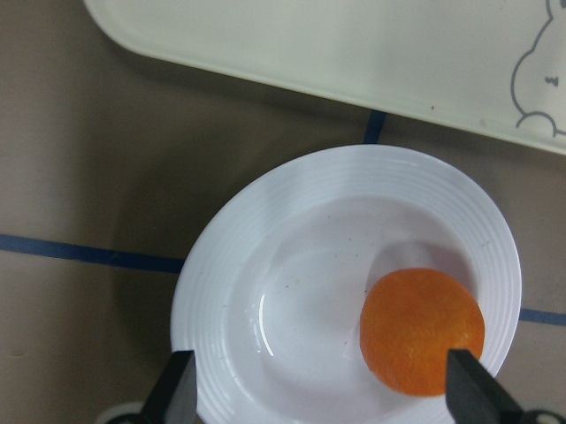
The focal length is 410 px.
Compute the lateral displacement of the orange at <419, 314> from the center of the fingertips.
5.9 cm right

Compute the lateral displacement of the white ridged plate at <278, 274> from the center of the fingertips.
1.8 cm left

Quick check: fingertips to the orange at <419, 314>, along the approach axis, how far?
5.9 cm

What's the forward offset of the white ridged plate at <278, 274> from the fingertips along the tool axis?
9.5 cm

